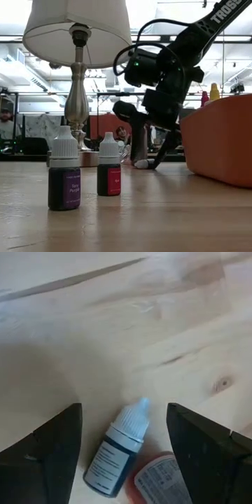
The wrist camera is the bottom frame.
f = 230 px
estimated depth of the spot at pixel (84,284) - 0.105m
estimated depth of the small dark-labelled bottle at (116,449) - 0.103m
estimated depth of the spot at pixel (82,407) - 0.111m
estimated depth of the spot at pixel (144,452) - 0.128m
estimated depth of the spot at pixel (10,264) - 0.091m
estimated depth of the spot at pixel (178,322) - 0.130m
